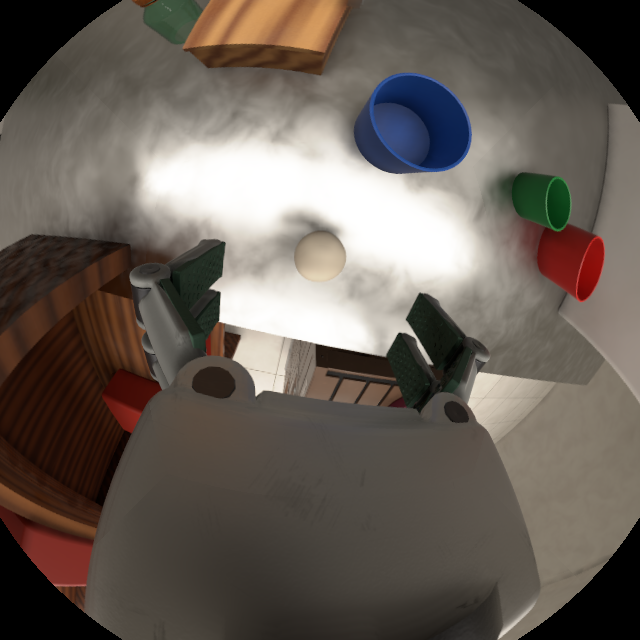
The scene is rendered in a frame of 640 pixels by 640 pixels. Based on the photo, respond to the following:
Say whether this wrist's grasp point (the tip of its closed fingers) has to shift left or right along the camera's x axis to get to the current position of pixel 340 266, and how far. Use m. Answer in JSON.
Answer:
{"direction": "right", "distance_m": 0.024}

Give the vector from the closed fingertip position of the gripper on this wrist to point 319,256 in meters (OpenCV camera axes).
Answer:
(0.001, -0.057, 0.098)

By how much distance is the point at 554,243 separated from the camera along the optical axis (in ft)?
0.687

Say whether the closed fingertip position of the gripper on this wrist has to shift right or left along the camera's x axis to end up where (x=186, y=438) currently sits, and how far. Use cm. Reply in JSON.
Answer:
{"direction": "left", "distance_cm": 1.7}

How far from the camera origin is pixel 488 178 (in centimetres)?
20.2

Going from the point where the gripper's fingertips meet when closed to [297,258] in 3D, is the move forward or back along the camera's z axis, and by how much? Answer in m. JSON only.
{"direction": "forward", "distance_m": 0.109}

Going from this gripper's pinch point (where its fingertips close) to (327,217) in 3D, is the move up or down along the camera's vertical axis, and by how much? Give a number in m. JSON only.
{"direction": "up", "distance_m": 0.109}

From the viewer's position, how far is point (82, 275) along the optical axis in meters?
0.156

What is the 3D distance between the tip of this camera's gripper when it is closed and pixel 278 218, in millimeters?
163

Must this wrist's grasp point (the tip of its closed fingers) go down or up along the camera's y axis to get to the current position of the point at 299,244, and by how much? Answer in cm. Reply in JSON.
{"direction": "up", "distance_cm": 7.4}

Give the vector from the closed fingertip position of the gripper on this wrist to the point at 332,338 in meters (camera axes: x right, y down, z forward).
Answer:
(0.020, 0.036, 0.207)

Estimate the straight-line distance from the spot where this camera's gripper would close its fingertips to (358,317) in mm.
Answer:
197

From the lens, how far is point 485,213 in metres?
0.230

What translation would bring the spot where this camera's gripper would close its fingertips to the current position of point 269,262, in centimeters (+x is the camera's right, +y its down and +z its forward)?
(-6.1, -6.3, 14.1)

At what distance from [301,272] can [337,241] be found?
5.2 centimetres

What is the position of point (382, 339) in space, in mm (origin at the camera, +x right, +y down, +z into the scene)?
(97, 30, 340)

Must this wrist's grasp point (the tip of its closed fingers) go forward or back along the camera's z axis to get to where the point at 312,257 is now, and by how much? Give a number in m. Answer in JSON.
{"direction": "forward", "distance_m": 0.098}

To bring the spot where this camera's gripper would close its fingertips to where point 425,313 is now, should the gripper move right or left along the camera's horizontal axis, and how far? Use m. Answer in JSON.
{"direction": "right", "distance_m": 0.060}

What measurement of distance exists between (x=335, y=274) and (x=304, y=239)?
0.051m

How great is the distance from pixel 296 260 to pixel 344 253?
0.053 m
